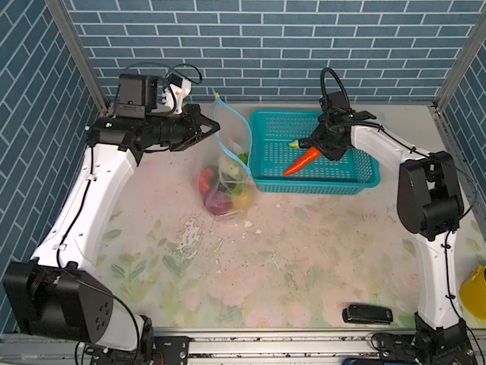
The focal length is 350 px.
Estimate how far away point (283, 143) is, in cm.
112.1
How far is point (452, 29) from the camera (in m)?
1.05
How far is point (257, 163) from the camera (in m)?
1.06
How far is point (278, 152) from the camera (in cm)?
110.1
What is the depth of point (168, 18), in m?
1.02
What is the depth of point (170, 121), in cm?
65.8
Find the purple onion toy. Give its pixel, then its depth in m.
(218, 203), 0.918 m
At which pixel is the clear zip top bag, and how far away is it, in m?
(230, 191), 0.838 m
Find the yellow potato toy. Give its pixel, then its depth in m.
(244, 199), 0.912 m
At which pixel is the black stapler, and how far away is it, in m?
(356, 313), 0.773 m
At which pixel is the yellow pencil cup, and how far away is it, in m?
(480, 297), 0.743 m
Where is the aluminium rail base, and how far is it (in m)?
(25, 358), 0.756 m
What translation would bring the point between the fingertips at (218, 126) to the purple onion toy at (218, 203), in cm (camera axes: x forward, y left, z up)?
15.5, 1.9, -19.5
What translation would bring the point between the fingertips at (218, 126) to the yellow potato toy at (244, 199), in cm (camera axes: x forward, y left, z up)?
14.9, -4.9, -18.2
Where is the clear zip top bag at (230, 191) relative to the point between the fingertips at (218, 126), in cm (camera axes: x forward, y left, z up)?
7.5, -2.0, -15.2
